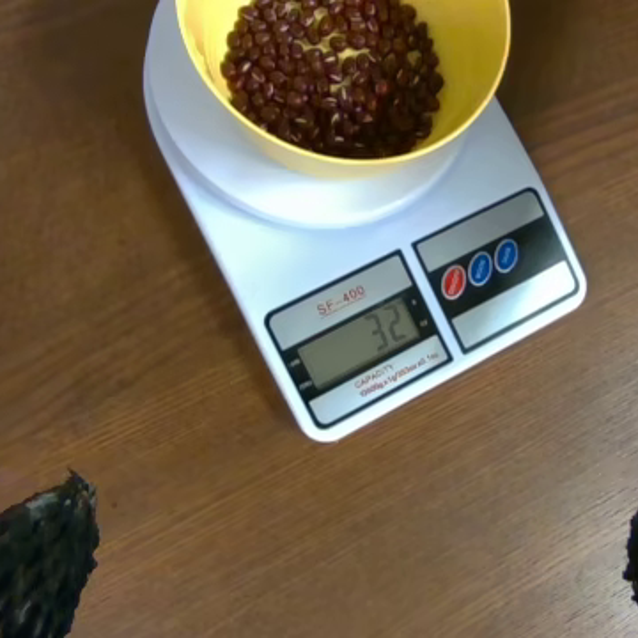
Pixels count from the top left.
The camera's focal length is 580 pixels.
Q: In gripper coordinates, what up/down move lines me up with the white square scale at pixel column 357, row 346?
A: Down: 0.050 meters.
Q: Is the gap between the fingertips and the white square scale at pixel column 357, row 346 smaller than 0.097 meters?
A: No.
